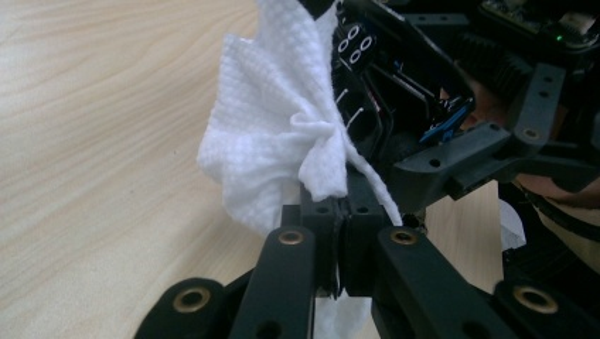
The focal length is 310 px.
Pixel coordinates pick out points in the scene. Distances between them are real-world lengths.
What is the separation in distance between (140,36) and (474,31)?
0.803ft

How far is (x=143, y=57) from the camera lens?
240 mm

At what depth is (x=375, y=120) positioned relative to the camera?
4.61 inches

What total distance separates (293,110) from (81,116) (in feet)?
0.52

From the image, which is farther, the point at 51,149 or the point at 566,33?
the point at 51,149

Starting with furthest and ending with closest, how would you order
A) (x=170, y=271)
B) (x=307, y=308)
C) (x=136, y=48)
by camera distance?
(x=136, y=48), (x=170, y=271), (x=307, y=308)

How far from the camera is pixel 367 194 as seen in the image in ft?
0.28

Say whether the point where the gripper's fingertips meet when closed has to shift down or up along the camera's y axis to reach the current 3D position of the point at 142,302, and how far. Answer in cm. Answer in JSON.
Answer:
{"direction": "down", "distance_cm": 5.6}

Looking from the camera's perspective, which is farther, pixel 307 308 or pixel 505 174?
pixel 505 174

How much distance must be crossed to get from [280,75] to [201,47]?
21.0 cm

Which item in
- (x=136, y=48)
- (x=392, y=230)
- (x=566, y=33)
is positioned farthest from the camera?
(x=136, y=48)

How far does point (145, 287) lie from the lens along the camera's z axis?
0.15 m

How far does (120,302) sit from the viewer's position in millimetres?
142

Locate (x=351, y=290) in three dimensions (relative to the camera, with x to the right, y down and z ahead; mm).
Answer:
(13, 31, 79)

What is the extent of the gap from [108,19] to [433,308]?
0.30m

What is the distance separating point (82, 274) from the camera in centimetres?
14.2

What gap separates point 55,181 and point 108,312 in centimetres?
7.5

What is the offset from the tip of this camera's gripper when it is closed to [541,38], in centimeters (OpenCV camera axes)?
(8.4, -5.9, 0.5)

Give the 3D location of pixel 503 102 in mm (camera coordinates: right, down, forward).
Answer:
(92, -30, 138)

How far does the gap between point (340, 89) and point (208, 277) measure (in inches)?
4.73

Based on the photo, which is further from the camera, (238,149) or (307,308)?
(238,149)

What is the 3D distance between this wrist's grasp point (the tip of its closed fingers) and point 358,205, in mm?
35

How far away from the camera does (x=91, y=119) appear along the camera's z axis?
0.19 meters

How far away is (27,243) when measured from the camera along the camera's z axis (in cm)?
13.9

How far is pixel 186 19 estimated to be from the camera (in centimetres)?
29.5

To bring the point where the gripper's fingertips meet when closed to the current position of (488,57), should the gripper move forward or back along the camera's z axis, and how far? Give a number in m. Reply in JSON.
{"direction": "forward", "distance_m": 0.022}

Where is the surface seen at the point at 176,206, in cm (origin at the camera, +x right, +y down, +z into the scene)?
(-7.4, 2.2, 18.2)
